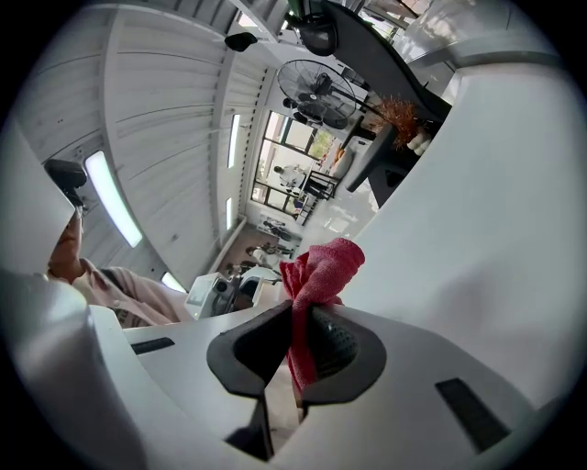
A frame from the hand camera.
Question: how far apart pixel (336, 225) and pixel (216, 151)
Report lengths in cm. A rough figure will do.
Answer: 288 centimetres

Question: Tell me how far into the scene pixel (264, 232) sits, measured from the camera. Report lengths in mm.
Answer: 5341 millimetres

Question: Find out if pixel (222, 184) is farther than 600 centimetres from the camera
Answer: no

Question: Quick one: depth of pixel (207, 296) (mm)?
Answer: 203 millimetres

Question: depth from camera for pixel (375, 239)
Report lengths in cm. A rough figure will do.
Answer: 27 centimetres

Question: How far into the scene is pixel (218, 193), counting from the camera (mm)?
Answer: 3238 millimetres

